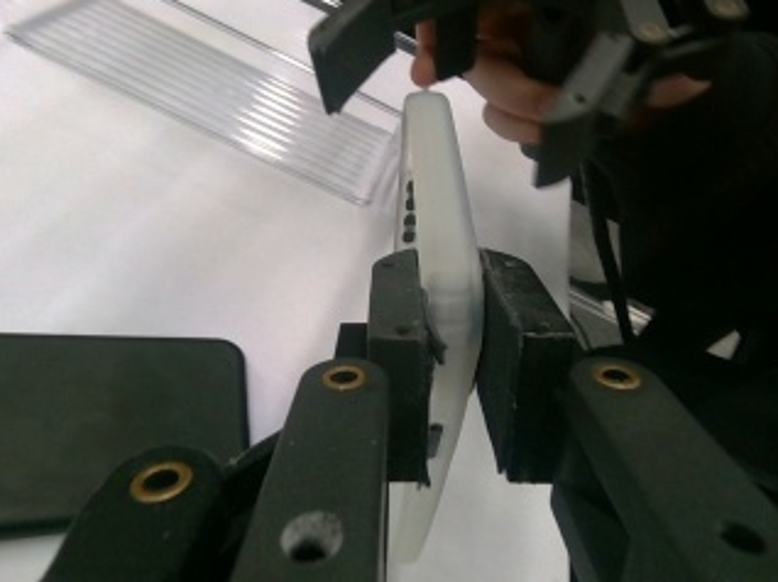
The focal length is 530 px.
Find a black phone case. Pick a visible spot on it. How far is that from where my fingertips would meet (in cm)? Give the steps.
Where the fingertips would meet: pixel (439, 319), depth ≈ 11.2 cm
Black phone case: pixel (30, 409), depth ≈ 19.5 cm
Forward = object depth − fingertip depth = 19.5 − 11.2 = 8.3 cm
Right of the fingertips ≈ -14.4 cm
Down from the fingertips ≈ 3.9 cm
Total distance = √(forward² + right² + down²) = √(8.3² + (-14.4)² + 3.9²) = 17.1 cm
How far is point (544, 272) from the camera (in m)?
0.38
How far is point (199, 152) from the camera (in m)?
0.32
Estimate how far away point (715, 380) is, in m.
0.34
